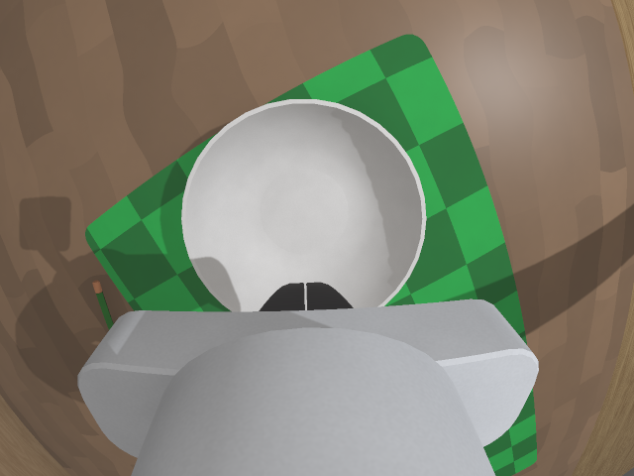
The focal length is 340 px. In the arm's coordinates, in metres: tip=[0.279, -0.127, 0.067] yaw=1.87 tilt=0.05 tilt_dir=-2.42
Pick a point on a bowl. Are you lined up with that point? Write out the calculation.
Bowl: at (303, 206)
Where the gripper would land: (306, 212)
Gap right in the picture ≈ -0.002 m
Gap up in the picture ≈ 0.005 m
Picture right, in the arm's axes = (cos(yaw), sin(yaw)) = (cos(1.87), sin(1.87)) = (-0.295, 0.956)
Picture up, in the arm's axes = (-sin(yaw), cos(yaw)) = (-0.956, -0.295)
Move = gap right × picture right + gap up × picture up = -0.002 × (-0.295, 0.956) + 0.005 × (-0.956, -0.295) = (-0.004, -0.003) m
New position = tip + move = (0.279, -0.127) + (-0.004, -0.003) = (0.275, -0.130) m
Length of the move = √((-0.004)² + (-0.003)²) = 0.005 m
Lined up (within 0.02 m)? 0.005 < 0.02, so yes
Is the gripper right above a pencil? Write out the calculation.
Pencil: at (103, 303)
Where the gripper would land: (306, 212)
Gap right in the picture ≈ -0.204 m
Gap up in the picture ≈ -0.084 m
Picture right, in the arm's axes = (cos(yaw), sin(yaw)) = (cos(1.87), sin(1.87)) = (-0.295, 0.956)
Picture up, in the arm's axes = (-sin(yaw), cos(yaw)) = (-0.956, -0.295)
Move = gap right × picture right + gap up × picture up = -0.204 × (-0.295, 0.956) + (-0.084) × (-0.956, -0.295) = (0.140, -0.170) m
New position = tip + move = (0.279, -0.127) + (0.140, -0.170) = (0.419, -0.297) m
Length of the move = √(0.140² + (-0.170)²) = 0.220 m
Lined up (within 0.02 m)? 0.220 ≥ 0.02, so no
